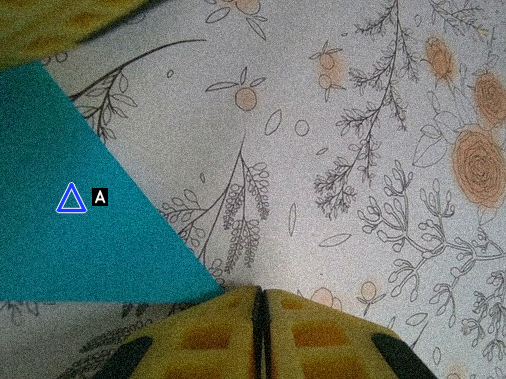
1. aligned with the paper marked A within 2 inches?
Nope.
